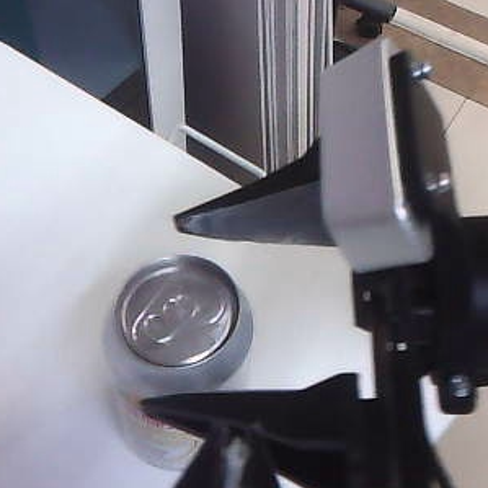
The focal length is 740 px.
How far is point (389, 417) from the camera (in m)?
0.245
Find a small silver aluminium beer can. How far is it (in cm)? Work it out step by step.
Pixel: (180, 332)
Opposite edges: (110, 324), (219, 383)
Size in pixels = sqrt((219 - 110)^2 + (383 - 324)^2) = 124 px
Physical size ≈ 5.2 cm
Distance from the camera = focal length * physical size / size in pixels = 740 * 5.2 / 124 = 31.0 cm
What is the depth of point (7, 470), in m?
0.378
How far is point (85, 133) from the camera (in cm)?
52.6
